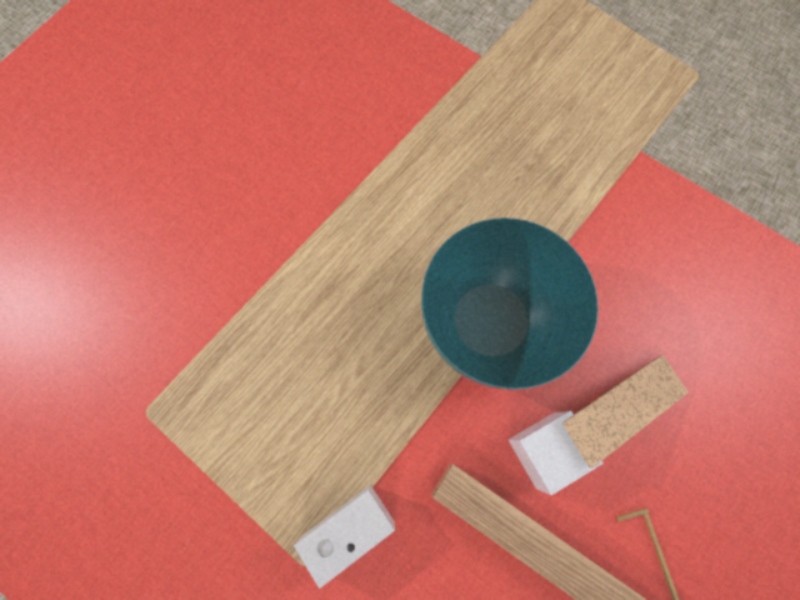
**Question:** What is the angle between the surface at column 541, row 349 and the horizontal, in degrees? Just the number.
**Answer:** 50

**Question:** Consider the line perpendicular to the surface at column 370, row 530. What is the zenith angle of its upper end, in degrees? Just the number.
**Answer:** 0

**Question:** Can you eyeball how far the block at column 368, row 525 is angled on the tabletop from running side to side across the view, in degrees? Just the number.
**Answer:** 35

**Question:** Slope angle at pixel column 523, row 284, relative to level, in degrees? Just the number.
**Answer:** 44

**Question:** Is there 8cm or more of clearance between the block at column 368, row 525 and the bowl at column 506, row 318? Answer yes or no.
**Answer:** Yes

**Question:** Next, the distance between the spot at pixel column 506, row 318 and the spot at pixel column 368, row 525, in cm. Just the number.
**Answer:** 23

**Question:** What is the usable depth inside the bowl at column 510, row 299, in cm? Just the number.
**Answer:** 8

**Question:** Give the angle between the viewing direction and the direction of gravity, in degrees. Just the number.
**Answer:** 15

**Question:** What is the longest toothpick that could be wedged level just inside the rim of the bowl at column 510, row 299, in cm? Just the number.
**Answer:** 15

